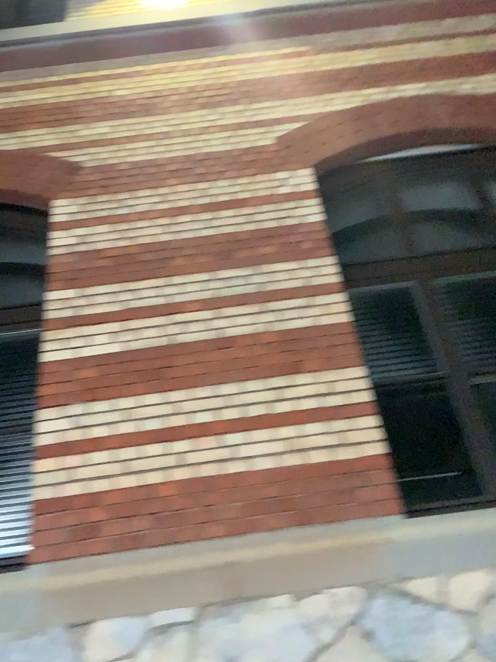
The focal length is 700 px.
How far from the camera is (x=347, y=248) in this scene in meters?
4.43

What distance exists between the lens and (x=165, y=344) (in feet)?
12.4

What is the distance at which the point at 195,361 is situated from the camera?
3691 mm

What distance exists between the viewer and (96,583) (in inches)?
115

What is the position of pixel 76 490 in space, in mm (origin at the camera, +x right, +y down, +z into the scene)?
(-798, 739, 3282)

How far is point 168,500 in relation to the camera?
3232 millimetres

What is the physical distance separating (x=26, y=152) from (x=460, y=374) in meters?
3.18

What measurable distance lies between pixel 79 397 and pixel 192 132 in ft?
7.17

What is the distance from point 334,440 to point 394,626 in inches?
34.9

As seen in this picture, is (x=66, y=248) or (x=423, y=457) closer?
(x=423, y=457)

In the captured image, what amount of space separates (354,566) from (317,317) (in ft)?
4.55

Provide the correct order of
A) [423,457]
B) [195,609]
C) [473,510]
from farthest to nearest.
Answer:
1. [423,457]
2. [473,510]
3. [195,609]

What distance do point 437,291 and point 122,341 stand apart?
75.8 inches

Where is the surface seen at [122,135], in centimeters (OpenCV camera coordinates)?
(-87, -136, 486)

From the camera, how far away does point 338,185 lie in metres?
4.75

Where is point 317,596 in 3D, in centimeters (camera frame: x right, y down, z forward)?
(28, 106, 285)

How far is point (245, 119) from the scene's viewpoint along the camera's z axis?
4.94 metres

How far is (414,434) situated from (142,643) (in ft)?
5.68

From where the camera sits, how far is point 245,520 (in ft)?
10.4

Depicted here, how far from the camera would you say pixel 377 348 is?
409 centimetres

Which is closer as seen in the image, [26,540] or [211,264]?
[26,540]

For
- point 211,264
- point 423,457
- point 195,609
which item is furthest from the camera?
point 211,264
